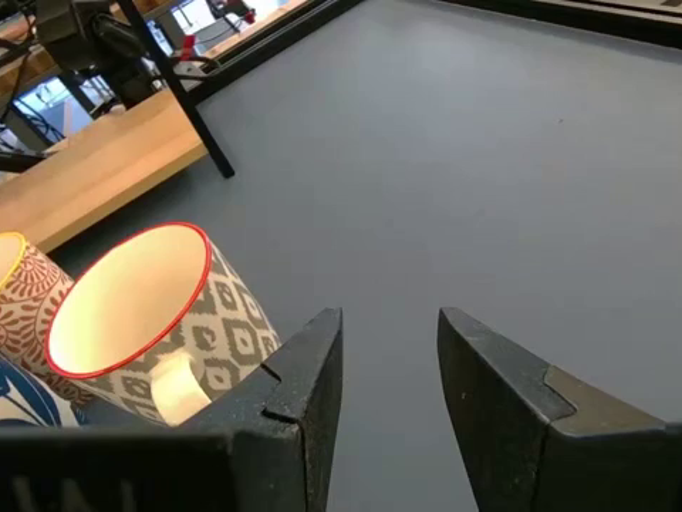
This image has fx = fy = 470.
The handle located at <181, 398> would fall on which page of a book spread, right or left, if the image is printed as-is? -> Left.
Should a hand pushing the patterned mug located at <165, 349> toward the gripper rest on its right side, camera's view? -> No.
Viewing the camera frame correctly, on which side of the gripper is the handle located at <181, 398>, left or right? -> Left.
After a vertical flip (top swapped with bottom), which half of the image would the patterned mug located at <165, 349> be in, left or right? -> Left.
